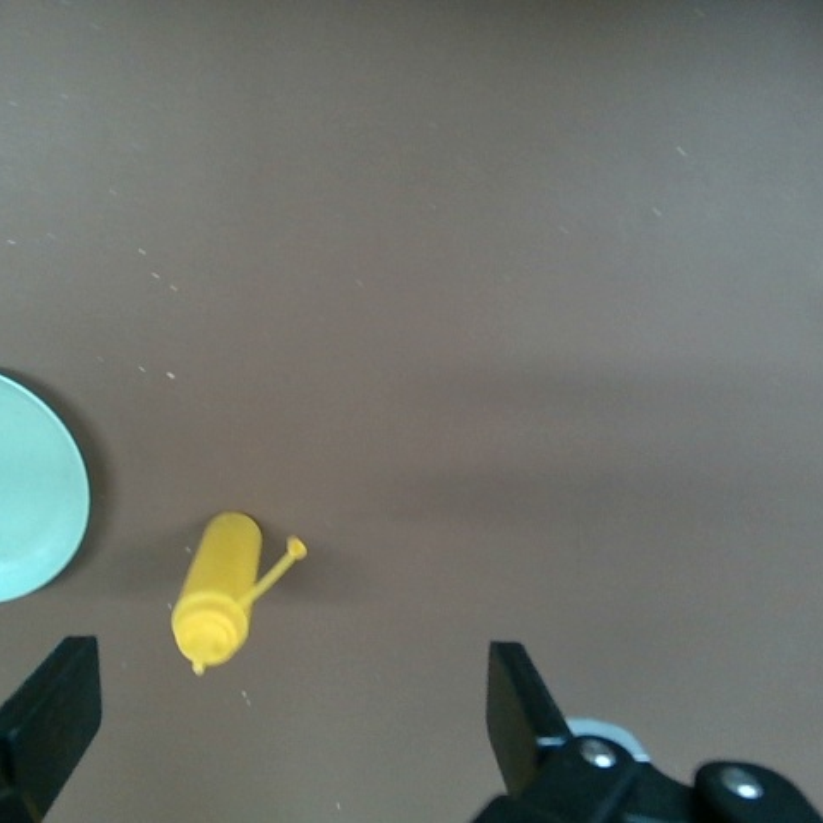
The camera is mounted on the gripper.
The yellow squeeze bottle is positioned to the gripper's left.
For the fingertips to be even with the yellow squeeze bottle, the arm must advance 0.235 metres.
